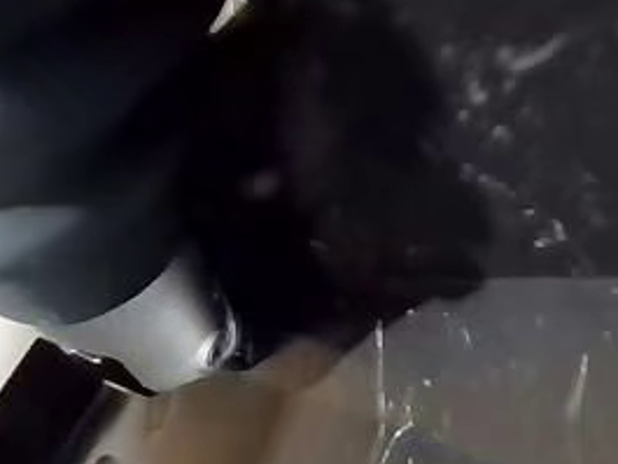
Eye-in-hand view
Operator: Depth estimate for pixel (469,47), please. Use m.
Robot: 0.070 metres
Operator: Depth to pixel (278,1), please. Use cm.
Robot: 7.6 centimetres
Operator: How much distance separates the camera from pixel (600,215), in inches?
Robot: 2.9 inches
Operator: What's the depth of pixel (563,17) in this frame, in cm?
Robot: 6.3 centimetres
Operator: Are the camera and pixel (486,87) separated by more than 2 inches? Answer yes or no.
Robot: yes
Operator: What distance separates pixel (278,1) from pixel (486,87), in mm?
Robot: 23 millimetres
